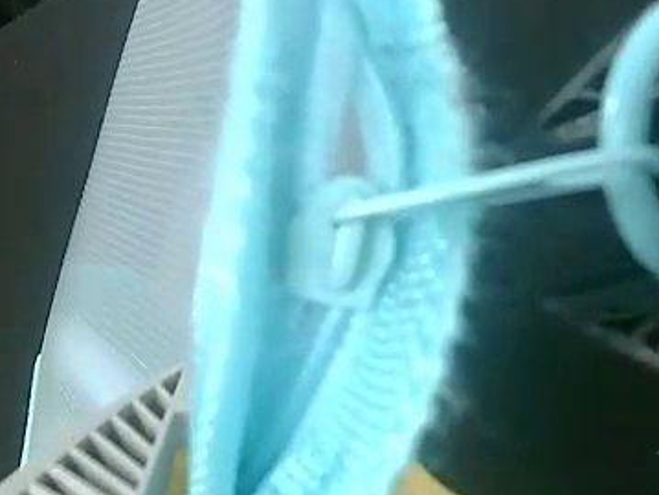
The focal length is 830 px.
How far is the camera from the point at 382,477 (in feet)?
0.300

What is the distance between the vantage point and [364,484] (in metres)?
0.092

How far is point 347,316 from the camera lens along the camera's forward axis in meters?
0.102

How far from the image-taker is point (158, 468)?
102 millimetres

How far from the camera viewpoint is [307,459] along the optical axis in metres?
0.098

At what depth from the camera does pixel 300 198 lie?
0.102 meters

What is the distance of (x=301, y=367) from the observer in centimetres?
10.3

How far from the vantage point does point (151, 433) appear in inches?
4.37
